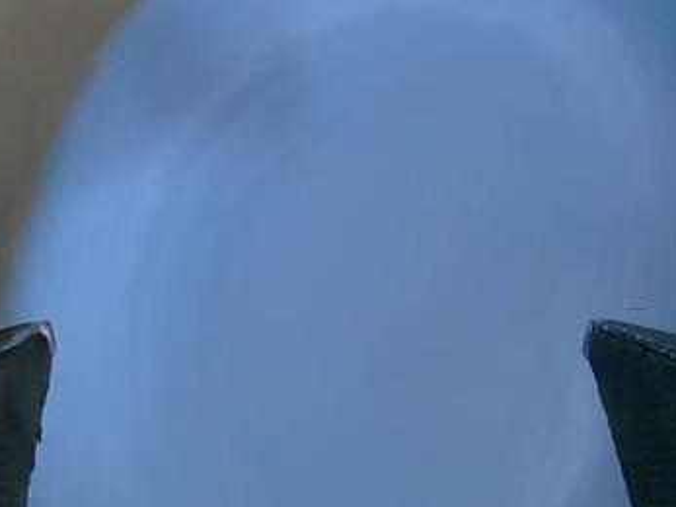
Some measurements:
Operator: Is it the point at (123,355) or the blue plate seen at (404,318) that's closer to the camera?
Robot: The point at (123,355)
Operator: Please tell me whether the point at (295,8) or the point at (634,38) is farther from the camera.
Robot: The point at (634,38)
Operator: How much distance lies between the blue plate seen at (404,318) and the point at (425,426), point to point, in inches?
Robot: Approx. 1.0 inches
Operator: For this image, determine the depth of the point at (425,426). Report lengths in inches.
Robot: Approx. 6.9 inches
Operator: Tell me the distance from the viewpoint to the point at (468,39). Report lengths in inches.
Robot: Approx. 7.0 inches
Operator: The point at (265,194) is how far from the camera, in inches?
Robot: Approx. 6.1 inches
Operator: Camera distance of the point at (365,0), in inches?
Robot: Approx. 6.3 inches
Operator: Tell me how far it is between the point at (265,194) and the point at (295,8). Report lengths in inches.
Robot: Approx. 1.5 inches
